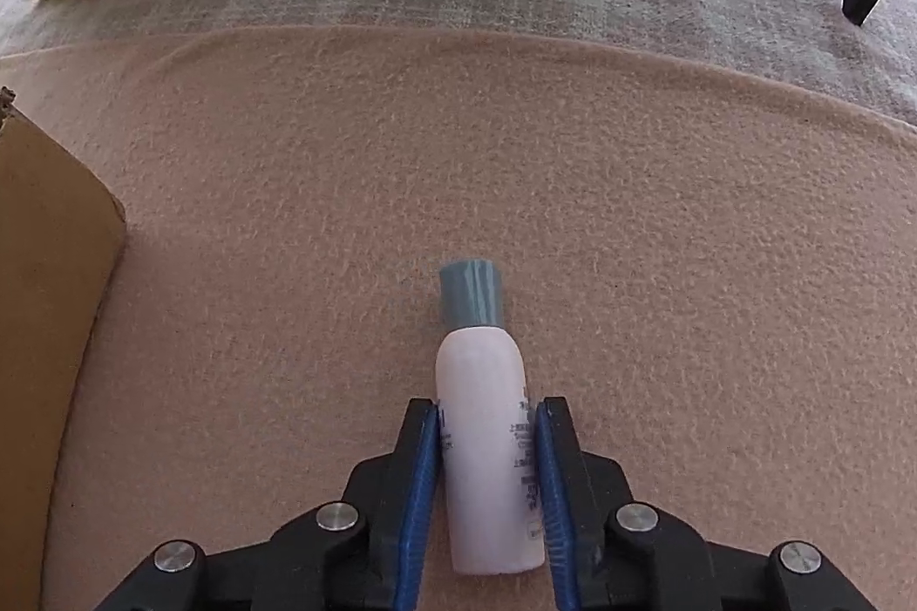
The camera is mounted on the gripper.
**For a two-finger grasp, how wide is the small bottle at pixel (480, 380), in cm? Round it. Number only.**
2

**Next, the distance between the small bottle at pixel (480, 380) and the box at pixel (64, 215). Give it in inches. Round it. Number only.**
5

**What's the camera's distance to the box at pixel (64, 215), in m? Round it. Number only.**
0.12

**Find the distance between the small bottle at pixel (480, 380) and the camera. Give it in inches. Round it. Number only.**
4

